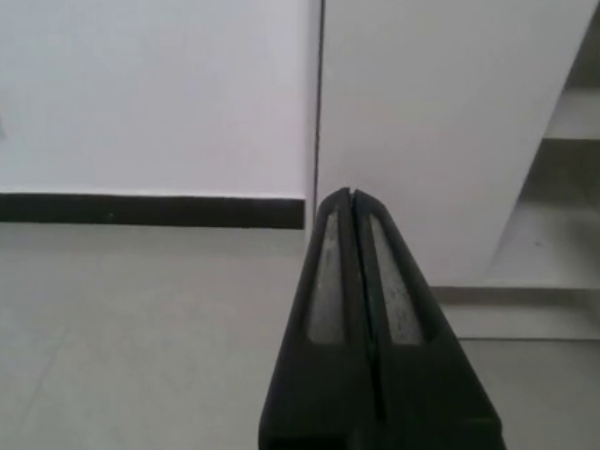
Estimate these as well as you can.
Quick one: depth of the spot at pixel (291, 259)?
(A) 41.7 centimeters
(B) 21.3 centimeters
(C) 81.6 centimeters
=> C
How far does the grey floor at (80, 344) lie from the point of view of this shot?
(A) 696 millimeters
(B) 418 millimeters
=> A
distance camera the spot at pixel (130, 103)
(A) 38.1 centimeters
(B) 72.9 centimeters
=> B
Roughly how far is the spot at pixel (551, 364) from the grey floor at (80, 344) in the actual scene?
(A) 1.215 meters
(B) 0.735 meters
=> B
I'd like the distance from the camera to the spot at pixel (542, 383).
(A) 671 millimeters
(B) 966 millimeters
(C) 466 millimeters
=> A
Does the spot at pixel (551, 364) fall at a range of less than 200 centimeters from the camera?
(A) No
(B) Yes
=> B
